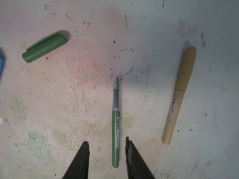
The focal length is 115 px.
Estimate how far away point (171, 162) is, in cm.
18.3
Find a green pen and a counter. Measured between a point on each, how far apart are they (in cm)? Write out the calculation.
Green pen: at (115, 130), depth ≈ 16.1 cm
Counter: at (205, 10), depth ≈ 16.7 cm
Difference across the image ≈ 20.7 cm
Depth difference = 16.7 - 16.1 = 0.6 cm
Straight-line distance = √(difference across the image² + depth difference²) = √(20.7² + 0.6²) = 20.7 cm
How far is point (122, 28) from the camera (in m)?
0.161
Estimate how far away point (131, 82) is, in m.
0.168
